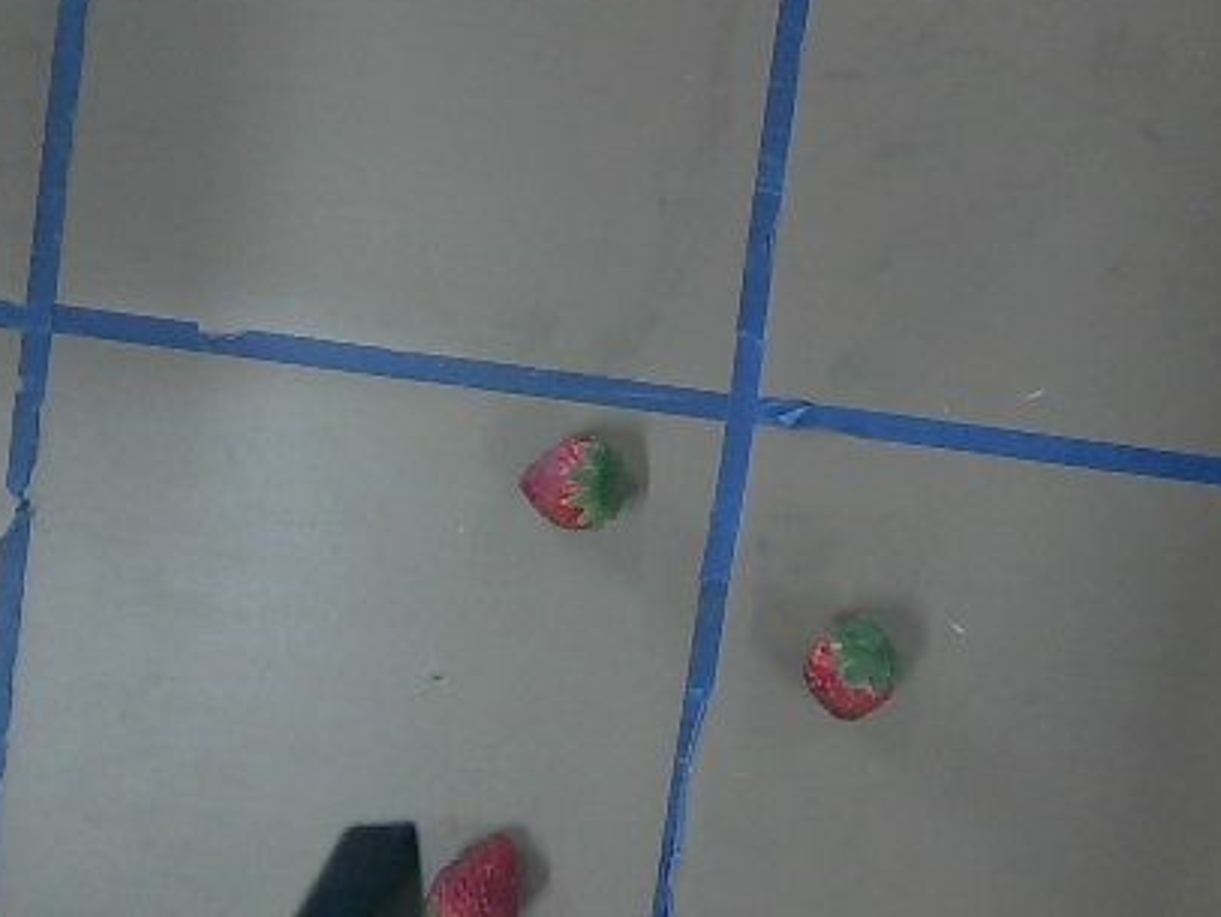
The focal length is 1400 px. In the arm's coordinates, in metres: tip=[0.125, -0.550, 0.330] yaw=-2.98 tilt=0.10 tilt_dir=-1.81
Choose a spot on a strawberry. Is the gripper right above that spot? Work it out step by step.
Strawberry: pixel (470, 909)
Going straight down, the gripper lands at: (742, 496)
Gap right in the picture ~ -0.097 m
Gap up in the picture ~ -0.137 m
Picture right, in the arm's axes = (cos(yaw), sin(yaw)) = (cos(-2.98), sin(-2.98)) = (-0.987, -0.161)
Picture up, in the arm's axes = (-sin(yaw), cos(yaw)) = (0.161, -0.987)
Move = gap right * picture right + gap up * picture up = -0.097 * (-0.987, -0.161) + (-0.137) * (0.161, -0.987) = (0.074, 0.151) m
New position = tip + move = (0.125, -0.550) + (0.074, 0.151) = (0.199, -0.399) m
Length of the move = sqrt(0.074**2 + 0.151**2) = 0.168 m
Lined up (within 0.02 m)? 0.168 >= 0.02, so no
